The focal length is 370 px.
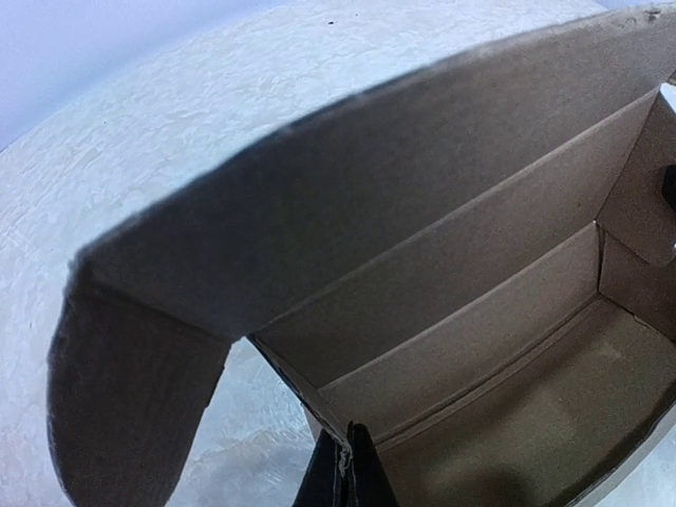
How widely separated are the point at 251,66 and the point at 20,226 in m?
0.312

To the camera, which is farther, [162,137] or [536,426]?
[162,137]

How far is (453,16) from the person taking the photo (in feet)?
1.257

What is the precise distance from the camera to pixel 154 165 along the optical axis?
30.2 cm

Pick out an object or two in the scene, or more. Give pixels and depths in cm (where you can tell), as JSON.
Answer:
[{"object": "paper box", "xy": [453, 232]}, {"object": "table", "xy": [158, 127], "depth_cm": 33.3}]

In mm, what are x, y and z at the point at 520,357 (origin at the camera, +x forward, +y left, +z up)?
(177, -96, -55)

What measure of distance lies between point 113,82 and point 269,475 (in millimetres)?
519

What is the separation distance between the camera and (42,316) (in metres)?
0.236

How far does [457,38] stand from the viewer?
0.351m

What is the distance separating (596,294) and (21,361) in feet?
1.372

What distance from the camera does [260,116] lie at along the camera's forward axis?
0.313 m

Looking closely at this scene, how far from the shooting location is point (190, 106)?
0.343 metres

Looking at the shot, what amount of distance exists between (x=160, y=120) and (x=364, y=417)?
1.115 feet

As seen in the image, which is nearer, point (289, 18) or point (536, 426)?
point (536, 426)

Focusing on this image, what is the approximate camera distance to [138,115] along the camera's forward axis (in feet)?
1.164

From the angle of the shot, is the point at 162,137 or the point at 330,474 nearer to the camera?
the point at 330,474

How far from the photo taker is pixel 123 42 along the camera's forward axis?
0.428m

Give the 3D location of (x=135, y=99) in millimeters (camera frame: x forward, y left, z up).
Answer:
(376, 244, 185)
